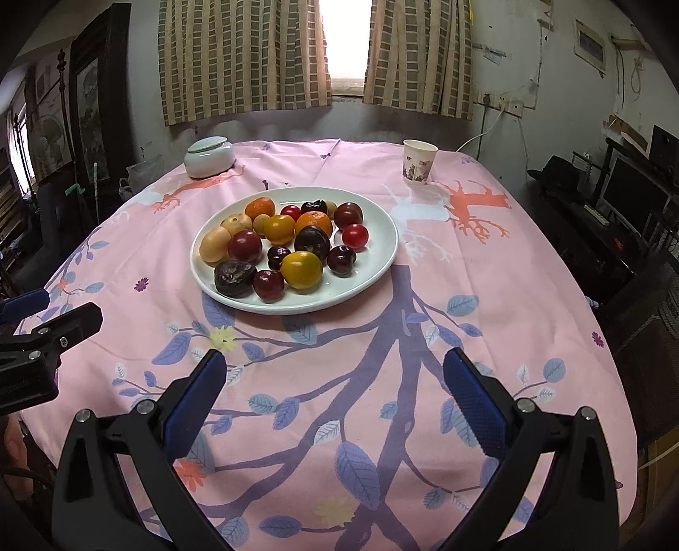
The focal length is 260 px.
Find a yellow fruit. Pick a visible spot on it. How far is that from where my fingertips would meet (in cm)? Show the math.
Where the fingertips would meet: pixel (338, 348), depth ≈ 12.9 cm
Yellow fruit: pixel (300, 268), depth ≈ 25.0 cm
Forward = object depth − fingertip depth = 25.0 − 12.9 = 12.1 cm
Right of the fingertips ≈ -3.6 cm
Down from the fingertips ≈ -4.4 cm
Distance = √(forward² + right² + down²) = √(12.1² + (-3.6)² + (-4.4)²) = 13.4 cm
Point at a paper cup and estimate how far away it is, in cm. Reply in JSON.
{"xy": [418, 154], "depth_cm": 44.5}
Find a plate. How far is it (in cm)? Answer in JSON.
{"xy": [373, 261], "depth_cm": 30.1}
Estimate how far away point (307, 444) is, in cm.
16.1
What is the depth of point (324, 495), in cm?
13.1
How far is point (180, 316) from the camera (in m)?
0.244
